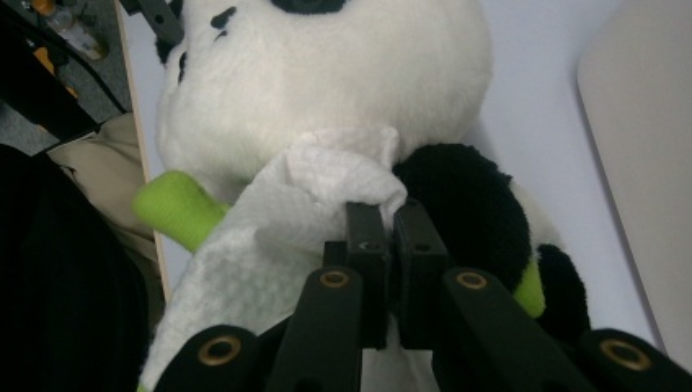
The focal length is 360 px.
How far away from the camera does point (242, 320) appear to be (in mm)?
89

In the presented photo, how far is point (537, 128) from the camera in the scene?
0.749ft

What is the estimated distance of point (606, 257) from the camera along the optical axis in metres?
0.207

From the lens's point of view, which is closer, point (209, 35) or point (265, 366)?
point (265, 366)

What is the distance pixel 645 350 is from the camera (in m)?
0.054

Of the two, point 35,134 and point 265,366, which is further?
point 35,134

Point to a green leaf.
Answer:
(175,208)

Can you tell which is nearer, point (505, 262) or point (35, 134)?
point (505, 262)

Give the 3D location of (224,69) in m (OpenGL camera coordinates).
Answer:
(-0.046, 0.047, -0.133)

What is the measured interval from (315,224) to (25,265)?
11.28 inches

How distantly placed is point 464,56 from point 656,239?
0.469 ft

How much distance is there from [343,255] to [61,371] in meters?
0.299

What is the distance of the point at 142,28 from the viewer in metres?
0.266

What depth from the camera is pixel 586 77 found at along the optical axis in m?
0.217

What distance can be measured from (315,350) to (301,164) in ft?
0.212

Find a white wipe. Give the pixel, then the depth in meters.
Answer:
[276,219], 0.096 meters

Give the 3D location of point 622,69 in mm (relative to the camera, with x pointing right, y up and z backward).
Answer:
(148, 68, -188)

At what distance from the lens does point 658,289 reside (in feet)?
0.609

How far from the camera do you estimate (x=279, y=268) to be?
0.095 metres
